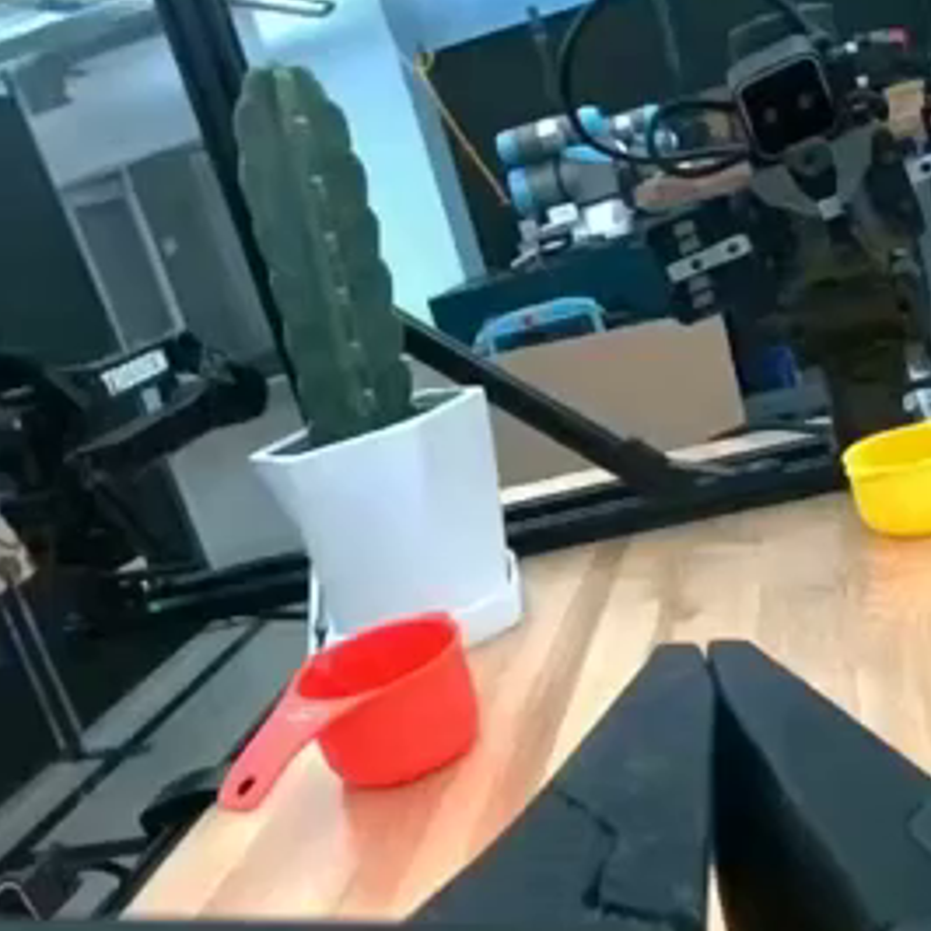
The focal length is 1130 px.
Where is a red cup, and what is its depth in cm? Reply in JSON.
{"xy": [383, 698], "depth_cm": 51.2}
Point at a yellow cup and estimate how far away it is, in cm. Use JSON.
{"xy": [911, 467], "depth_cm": 61.1}
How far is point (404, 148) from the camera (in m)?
5.211
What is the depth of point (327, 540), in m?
0.642
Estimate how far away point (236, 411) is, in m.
0.683
